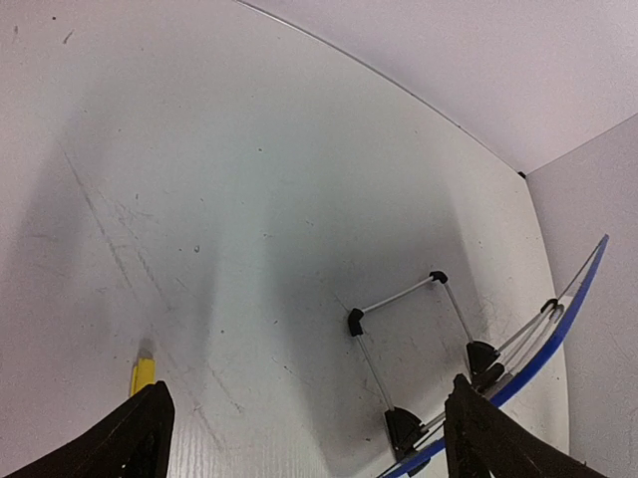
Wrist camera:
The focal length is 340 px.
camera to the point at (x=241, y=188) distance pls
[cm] 29.1 centimetres
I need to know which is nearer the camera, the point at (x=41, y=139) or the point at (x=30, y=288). The point at (x=30, y=288)
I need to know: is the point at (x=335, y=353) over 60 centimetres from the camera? No
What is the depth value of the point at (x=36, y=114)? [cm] 20.5 centimetres
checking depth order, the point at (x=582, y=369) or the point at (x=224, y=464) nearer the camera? The point at (x=224, y=464)
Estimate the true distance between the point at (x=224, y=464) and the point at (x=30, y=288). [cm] 17.8 centimetres
